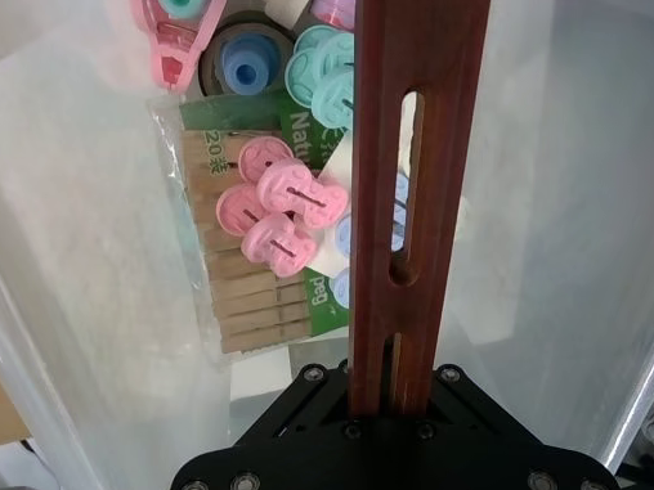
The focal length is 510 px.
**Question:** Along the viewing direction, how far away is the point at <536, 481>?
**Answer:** 0.108m.

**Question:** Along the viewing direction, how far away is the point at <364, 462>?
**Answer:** 0.113m.

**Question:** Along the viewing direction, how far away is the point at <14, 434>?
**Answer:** 0.390m.

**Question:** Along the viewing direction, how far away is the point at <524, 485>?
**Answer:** 0.107m.

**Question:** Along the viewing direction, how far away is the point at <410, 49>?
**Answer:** 0.090m.

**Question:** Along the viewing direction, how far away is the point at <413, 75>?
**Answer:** 0.092m.

